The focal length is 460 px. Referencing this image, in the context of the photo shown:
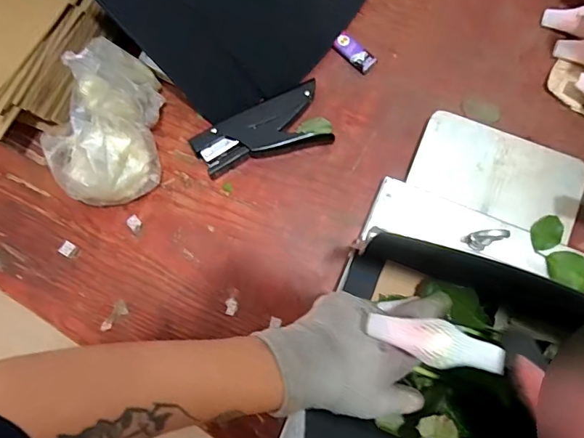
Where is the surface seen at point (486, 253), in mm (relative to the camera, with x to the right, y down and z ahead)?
(196, 34, 467)

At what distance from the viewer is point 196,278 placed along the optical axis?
49.5 centimetres

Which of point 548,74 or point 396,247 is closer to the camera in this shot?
point 396,247

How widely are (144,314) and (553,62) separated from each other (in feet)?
1.763

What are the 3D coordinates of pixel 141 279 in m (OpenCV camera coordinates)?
(-0.162, 0.065, 0.499)

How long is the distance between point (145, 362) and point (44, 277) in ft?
0.854

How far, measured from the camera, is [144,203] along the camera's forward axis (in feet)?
1.682

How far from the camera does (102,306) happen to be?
49.4 cm

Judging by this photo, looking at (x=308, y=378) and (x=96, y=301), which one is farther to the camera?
(x=96, y=301)

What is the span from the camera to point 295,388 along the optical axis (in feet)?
1.033

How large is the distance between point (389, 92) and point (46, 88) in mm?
371

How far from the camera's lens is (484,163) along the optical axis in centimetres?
49.1

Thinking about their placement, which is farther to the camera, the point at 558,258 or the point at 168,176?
the point at 168,176

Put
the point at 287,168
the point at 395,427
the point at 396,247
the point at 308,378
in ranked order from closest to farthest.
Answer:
the point at 308,378 → the point at 395,427 → the point at 396,247 → the point at 287,168

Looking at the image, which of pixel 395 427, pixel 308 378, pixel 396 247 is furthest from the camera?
pixel 396 247

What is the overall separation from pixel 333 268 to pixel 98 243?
25.6cm

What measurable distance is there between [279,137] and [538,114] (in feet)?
0.974

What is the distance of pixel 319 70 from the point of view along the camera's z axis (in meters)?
0.541

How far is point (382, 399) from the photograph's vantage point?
0.354 meters

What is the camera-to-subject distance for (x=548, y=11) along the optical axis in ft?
1.753

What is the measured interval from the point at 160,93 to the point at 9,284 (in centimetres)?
26.8

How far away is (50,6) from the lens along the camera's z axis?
45.7cm

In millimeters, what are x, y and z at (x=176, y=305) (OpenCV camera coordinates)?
(-123, 91, 491)
